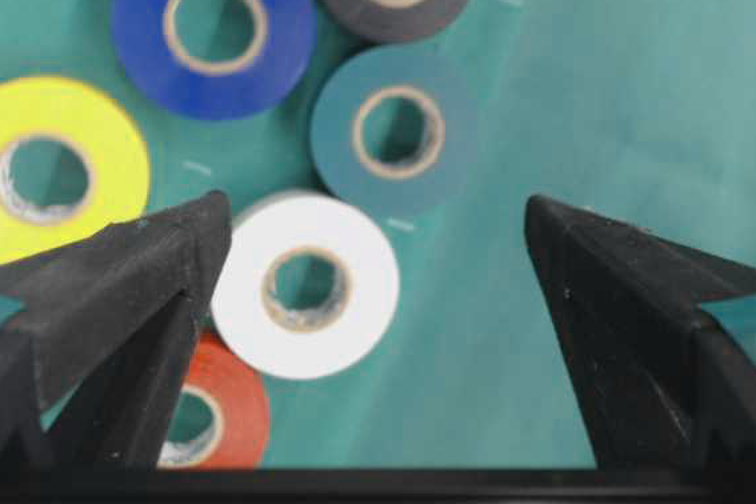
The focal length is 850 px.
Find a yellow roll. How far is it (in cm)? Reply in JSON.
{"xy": [46, 168], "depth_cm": 33.8}
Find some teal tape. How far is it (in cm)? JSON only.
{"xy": [394, 132], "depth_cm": 36.7}
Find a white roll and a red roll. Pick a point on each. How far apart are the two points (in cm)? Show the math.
White roll: at (307, 283), depth ≈ 37.1 cm
Red roll: at (208, 410), depth ≈ 37.1 cm
Gap in the image plane ≈ 7.0 cm
Depth gap = 37.1 - 37.1 = 0.0 cm
Straight-line distance = √(gap in the image plane² + depth gap²) = √(7.0² + 0.0²) = 7.0 cm
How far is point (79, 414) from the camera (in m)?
0.12
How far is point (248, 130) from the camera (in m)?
0.36
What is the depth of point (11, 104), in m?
0.32
